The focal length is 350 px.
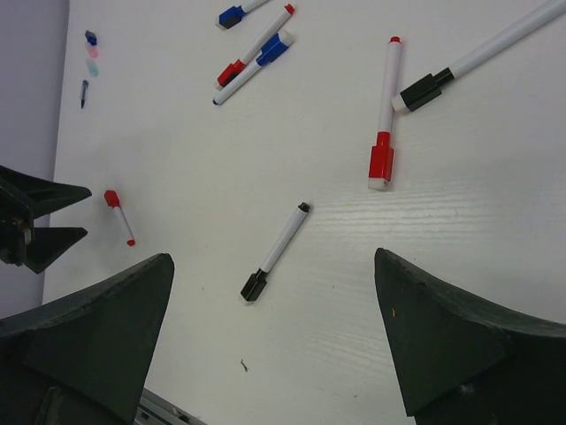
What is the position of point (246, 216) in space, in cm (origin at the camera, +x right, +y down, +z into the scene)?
(-3.7, 0.1, 34.0)

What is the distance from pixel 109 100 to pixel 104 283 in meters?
0.55

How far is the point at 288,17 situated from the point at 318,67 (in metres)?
0.07

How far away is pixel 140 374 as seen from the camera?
11.6 centimetres

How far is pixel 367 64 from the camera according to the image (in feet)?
0.89

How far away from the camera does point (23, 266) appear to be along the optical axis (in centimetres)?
67.6

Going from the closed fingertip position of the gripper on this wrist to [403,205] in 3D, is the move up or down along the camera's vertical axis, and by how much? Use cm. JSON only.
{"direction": "up", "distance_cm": 2.6}

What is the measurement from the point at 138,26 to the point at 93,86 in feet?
0.52

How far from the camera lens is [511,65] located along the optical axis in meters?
0.21

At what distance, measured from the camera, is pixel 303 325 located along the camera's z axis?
0.942ft

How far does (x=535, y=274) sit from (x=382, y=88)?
15.8cm

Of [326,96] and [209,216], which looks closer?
[326,96]

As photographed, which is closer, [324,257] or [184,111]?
[324,257]

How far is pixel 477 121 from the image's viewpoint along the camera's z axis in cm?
21.8

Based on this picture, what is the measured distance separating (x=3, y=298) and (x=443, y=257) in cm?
77.7

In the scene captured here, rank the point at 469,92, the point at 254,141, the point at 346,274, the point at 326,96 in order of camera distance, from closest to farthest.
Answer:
the point at 469,92 < the point at 346,274 < the point at 326,96 < the point at 254,141

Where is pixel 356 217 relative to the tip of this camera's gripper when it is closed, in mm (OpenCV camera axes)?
(60, -17, 116)

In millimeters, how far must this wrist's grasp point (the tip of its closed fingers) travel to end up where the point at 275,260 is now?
161

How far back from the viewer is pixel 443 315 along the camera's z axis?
0.278 feet

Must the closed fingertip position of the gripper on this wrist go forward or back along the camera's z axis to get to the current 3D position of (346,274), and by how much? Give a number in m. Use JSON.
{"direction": "forward", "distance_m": 0.118}

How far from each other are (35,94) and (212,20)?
1.689 feet

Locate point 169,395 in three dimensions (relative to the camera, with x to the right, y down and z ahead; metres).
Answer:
(-0.131, 0.205, 0.394)

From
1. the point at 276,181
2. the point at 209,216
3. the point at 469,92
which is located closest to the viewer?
the point at 469,92

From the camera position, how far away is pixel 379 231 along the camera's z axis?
0.25m

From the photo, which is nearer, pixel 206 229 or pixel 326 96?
pixel 326 96

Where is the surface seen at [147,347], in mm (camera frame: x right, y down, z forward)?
(-48, 46, 122)

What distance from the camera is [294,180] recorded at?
1.005 feet
